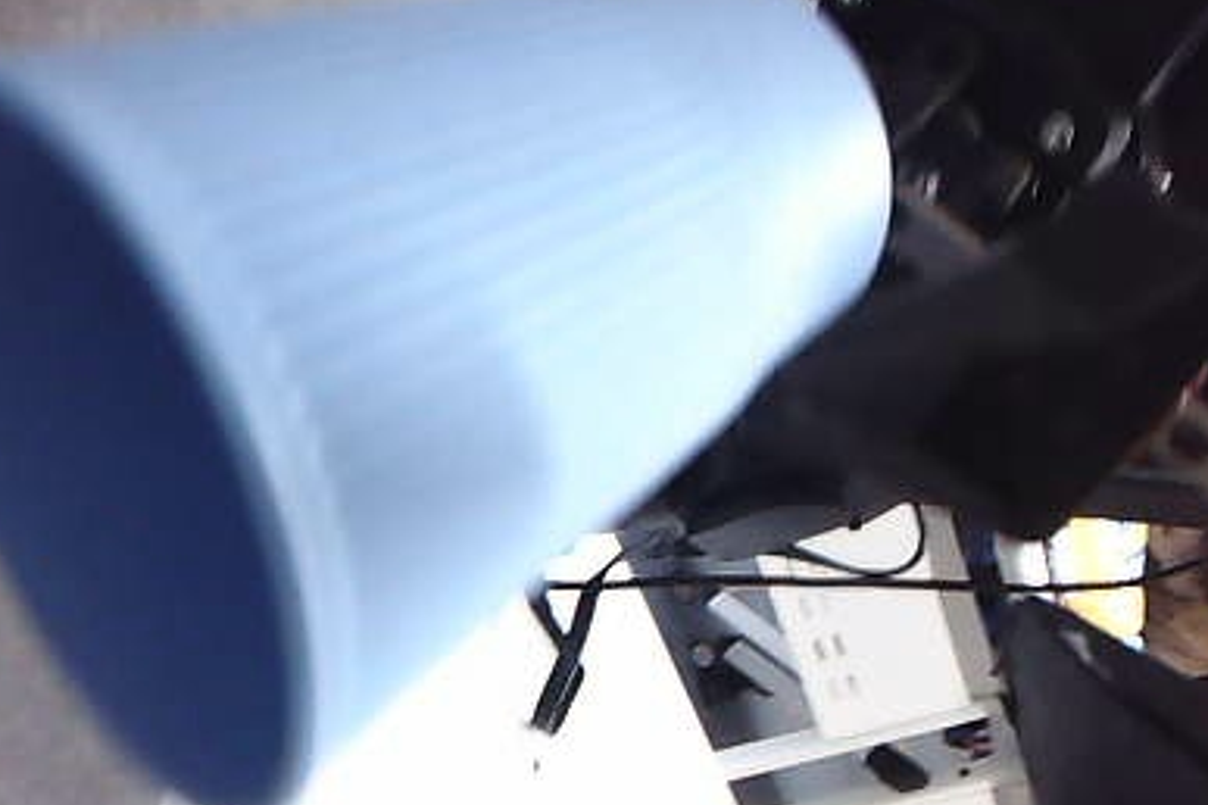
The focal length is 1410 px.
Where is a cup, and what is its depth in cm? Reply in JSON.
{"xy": [391, 341], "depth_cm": 10.3}
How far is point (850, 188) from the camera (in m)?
0.163
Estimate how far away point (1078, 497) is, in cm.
17.8
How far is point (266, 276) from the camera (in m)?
0.097
